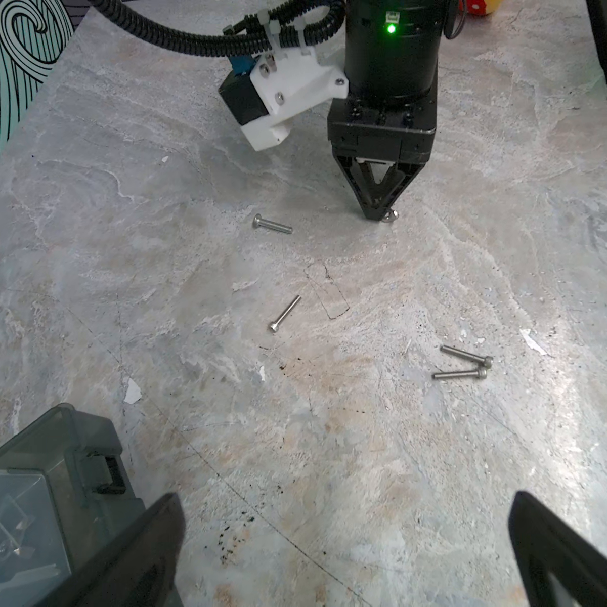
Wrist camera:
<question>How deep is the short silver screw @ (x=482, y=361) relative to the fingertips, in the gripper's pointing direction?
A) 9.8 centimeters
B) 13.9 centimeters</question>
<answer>B) 13.9 centimeters</answer>
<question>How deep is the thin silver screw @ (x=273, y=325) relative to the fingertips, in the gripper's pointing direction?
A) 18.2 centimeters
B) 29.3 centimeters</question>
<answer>A) 18.2 centimeters</answer>
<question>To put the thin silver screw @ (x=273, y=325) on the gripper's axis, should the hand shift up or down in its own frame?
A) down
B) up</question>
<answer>A) down</answer>
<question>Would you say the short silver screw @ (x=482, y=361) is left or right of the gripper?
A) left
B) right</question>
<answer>B) right</answer>
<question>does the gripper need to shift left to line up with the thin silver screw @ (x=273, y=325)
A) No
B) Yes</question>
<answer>B) Yes</answer>
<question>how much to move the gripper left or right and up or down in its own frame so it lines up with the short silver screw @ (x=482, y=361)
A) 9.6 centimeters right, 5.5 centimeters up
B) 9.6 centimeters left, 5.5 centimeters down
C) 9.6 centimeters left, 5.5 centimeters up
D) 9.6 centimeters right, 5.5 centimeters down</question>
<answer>D) 9.6 centimeters right, 5.5 centimeters down</answer>
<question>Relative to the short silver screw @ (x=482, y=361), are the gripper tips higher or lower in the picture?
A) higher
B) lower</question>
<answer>B) lower</answer>
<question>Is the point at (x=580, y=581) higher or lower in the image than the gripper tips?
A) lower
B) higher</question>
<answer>A) lower</answer>
